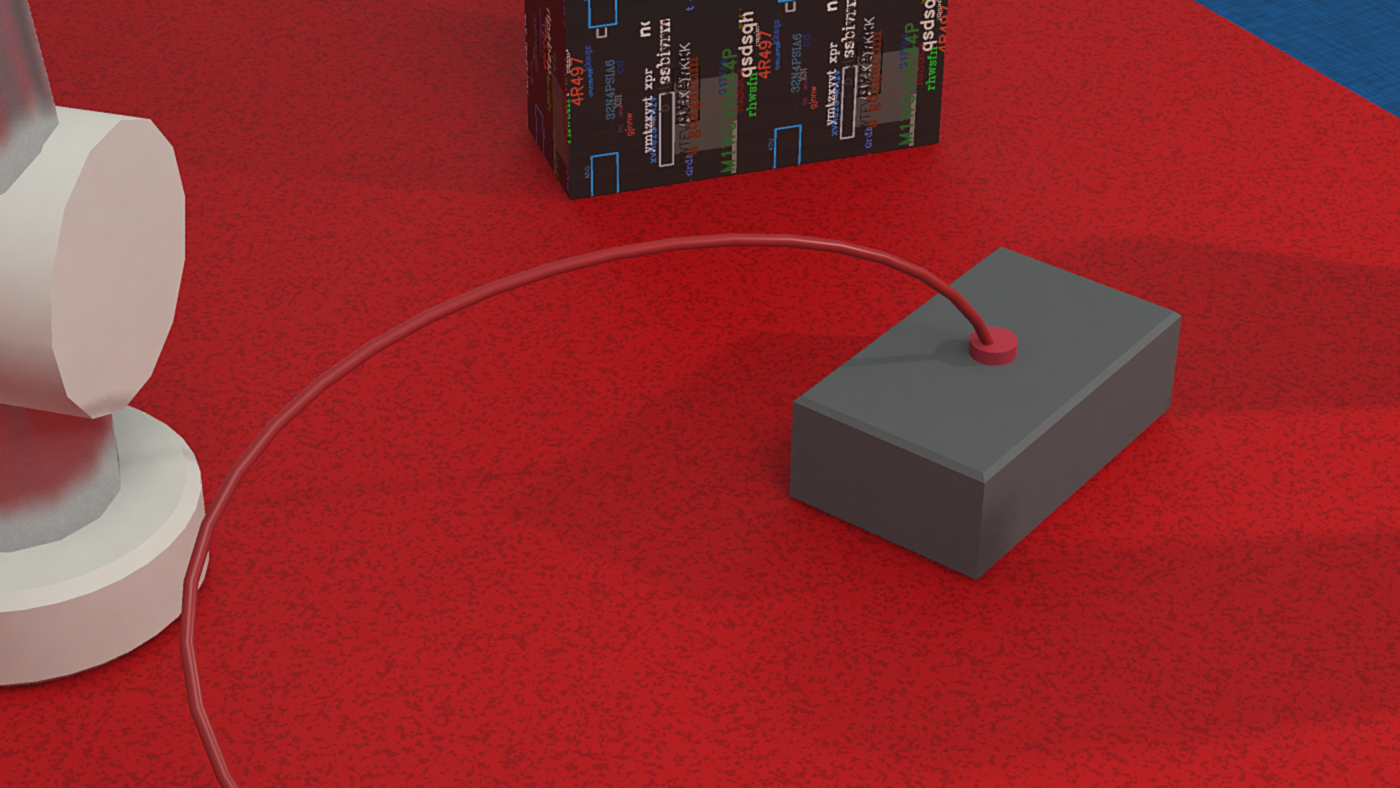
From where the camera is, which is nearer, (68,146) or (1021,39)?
(68,146)

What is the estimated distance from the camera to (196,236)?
1022 millimetres

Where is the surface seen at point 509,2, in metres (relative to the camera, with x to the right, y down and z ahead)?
(-0.084, -0.173, 1.194)

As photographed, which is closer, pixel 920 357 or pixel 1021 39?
pixel 920 357

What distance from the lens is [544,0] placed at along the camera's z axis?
3.382 feet

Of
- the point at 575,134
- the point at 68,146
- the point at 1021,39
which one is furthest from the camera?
the point at 1021,39

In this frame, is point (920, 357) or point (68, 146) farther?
point (920, 357)

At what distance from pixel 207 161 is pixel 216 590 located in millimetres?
279

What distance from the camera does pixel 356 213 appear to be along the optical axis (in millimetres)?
1038

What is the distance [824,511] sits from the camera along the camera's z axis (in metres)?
0.876

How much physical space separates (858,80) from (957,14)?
0.476 feet

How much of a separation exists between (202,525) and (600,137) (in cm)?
36.9

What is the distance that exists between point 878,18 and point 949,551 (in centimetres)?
27.8

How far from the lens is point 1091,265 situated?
39.78 inches

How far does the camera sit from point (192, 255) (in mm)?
1011

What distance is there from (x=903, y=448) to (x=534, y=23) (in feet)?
0.971

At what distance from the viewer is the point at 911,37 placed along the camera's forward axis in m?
1.056

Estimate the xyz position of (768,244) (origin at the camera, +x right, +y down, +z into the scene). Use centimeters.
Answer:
(2.0, -4.5, 80.5)

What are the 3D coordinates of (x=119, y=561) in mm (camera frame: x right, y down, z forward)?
(-172, 50, 798)

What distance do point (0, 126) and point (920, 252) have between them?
401 mm

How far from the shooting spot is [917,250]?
1018 mm

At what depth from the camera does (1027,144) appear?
1.089 metres

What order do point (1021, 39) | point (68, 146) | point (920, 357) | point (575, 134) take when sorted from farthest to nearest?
point (1021, 39), point (575, 134), point (920, 357), point (68, 146)
